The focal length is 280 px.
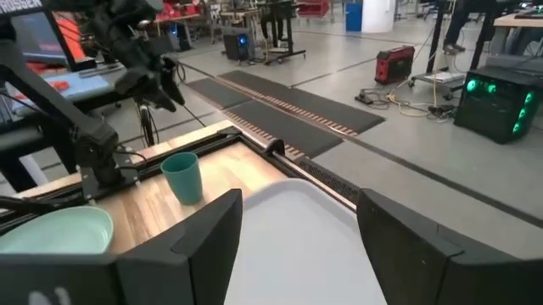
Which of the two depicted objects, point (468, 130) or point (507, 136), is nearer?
point (507, 136)

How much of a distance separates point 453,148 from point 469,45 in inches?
101.73

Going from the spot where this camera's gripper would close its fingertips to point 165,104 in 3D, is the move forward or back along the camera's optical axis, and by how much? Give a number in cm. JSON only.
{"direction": "forward", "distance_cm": 42.7}

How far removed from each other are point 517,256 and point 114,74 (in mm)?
2078

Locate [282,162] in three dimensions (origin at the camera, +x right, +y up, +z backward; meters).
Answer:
(0.018, -0.021, -0.737)

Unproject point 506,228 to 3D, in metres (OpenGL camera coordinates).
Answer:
(1.293, -0.416, -1.525)

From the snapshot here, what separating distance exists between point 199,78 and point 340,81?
252.1 centimetres

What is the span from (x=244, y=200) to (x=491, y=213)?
1.728 meters

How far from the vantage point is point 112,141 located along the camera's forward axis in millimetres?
649

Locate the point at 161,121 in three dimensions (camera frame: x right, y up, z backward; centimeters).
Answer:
(-142.4, 41.0, -343.8)

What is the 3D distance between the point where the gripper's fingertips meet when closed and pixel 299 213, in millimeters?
481

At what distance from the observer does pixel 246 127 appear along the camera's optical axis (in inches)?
119.79

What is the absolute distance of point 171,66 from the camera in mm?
581

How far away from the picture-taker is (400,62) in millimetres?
3588

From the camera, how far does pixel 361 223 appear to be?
0.099 meters

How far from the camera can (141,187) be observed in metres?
0.724

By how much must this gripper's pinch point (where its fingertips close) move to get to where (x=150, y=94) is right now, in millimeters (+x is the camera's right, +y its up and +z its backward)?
(-244, 131, -403)

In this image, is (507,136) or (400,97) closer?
(507,136)

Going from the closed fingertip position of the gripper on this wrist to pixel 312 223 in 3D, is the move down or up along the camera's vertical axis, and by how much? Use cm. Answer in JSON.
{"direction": "down", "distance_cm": 12.0}

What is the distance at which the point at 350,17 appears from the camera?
575.4 cm

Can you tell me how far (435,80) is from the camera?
3.159 m

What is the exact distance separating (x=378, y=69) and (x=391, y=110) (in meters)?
0.941

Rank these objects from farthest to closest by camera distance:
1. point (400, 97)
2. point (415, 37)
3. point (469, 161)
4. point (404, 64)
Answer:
point (415, 37)
point (404, 64)
point (400, 97)
point (469, 161)

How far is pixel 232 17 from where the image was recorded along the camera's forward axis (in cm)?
525.0

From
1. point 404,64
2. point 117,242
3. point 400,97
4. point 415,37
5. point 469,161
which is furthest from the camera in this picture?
point 415,37

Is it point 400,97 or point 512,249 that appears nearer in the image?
point 512,249

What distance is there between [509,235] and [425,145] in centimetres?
100.7
